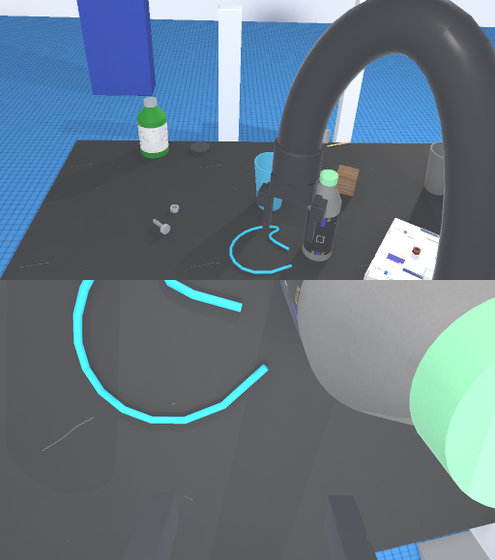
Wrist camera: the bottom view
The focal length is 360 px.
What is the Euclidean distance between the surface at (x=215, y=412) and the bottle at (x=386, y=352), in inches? Looks like 7.3 in.
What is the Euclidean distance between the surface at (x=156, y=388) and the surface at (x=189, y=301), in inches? Looks like 2.4 in.
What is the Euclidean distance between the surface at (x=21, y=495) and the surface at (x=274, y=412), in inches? Looks like 8.5 in.
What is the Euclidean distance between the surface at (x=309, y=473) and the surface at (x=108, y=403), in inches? Looks like 6.0 in.
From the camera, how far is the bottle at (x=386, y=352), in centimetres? It's roughly 6.7 cm from the lens.
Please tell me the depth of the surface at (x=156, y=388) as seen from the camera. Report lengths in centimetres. Roughly 23.8 cm from the viewpoint.
